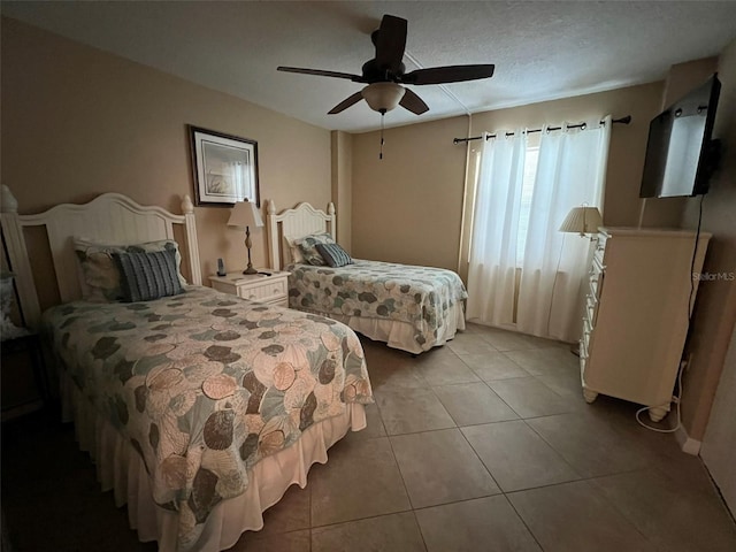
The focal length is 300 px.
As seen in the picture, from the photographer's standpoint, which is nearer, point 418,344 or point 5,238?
point 5,238

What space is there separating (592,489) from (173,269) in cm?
276

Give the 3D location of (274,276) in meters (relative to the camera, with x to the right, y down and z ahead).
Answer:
(-0.89, 0.01, 2.87)

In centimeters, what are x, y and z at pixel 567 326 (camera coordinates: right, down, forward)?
(199, 50, 300)

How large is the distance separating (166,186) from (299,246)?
4.53ft

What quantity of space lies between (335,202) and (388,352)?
2251mm

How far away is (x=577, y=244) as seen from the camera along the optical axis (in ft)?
9.38

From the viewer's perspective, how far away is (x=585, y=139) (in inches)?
108

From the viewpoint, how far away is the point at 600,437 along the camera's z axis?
5.78ft

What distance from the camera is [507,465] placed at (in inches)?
61.9

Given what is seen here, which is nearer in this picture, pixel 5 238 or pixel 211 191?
pixel 5 238

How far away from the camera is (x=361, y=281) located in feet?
9.44

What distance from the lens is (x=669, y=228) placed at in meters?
2.31

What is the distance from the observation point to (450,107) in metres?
3.12

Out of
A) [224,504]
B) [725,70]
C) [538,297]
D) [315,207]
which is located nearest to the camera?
[224,504]

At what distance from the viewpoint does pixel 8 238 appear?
1703 mm

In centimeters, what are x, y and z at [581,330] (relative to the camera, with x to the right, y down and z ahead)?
(206, 53, 290)

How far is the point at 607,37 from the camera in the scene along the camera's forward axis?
183cm

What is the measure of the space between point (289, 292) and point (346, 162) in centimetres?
204

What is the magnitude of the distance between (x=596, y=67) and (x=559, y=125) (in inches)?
25.2

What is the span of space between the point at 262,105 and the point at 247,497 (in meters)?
3.26

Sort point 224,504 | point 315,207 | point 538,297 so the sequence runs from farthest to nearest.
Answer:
point 315,207 → point 538,297 → point 224,504

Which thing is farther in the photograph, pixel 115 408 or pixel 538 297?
pixel 538 297
